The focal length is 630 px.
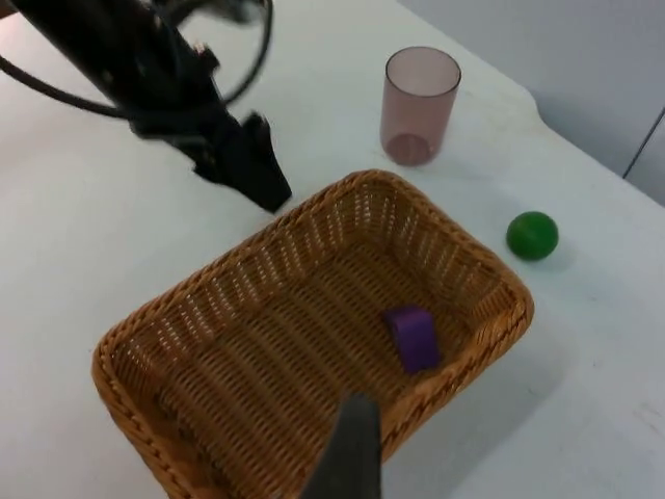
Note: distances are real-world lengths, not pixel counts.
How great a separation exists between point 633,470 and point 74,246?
1.642 feet

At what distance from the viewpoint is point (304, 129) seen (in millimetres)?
678

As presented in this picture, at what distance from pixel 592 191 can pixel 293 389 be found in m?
0.368

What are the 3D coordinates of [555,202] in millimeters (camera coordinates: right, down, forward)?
(222, -65, 632)

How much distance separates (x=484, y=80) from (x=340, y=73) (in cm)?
16.7

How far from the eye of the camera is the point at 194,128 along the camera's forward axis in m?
0.402

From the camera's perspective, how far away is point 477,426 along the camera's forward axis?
0.496m

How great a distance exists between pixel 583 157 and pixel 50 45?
1.997 feet

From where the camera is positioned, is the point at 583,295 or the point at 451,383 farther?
the point at 583,295

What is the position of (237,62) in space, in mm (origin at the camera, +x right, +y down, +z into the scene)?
(-108, -237, 735)

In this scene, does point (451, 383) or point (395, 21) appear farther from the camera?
point (395, 21)

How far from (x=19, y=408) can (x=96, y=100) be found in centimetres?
35.1

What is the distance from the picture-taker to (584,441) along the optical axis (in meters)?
0.492

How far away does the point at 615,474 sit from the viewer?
479mm

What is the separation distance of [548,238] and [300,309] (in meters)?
0.228

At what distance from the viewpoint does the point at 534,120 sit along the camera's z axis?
70.0 cm

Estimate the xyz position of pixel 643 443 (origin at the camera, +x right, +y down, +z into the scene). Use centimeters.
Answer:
(24.1, 13.6, 49.4)

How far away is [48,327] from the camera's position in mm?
531

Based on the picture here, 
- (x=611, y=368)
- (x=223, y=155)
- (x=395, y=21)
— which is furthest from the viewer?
(x=395, y=21)

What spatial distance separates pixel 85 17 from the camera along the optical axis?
357 mm

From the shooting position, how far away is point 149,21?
1.233 ft

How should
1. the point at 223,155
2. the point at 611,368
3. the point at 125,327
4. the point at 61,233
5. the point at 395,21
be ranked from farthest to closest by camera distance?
the point at 395,21 > the point at 61,233 > the point at 611,368 > the point at 125,327 > the point at 223,155

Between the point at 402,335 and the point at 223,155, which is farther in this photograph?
the point at 402,335
